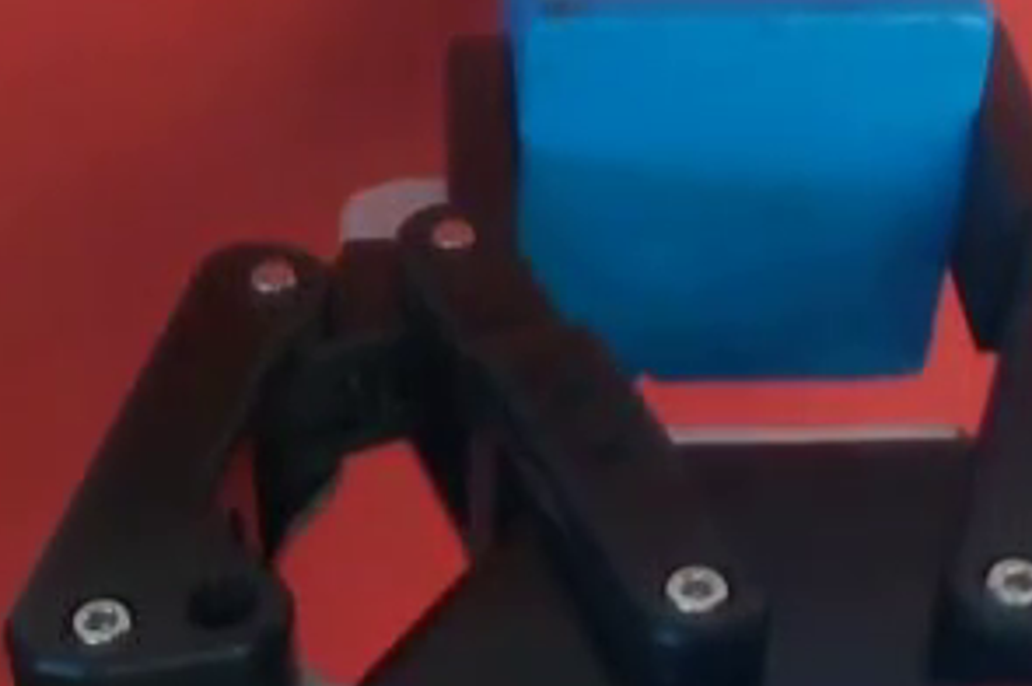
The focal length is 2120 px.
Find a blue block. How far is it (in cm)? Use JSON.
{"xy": [750, 26], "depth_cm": 19.2}
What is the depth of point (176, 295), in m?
0.342
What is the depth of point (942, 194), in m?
0.203
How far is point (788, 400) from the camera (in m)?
0.357
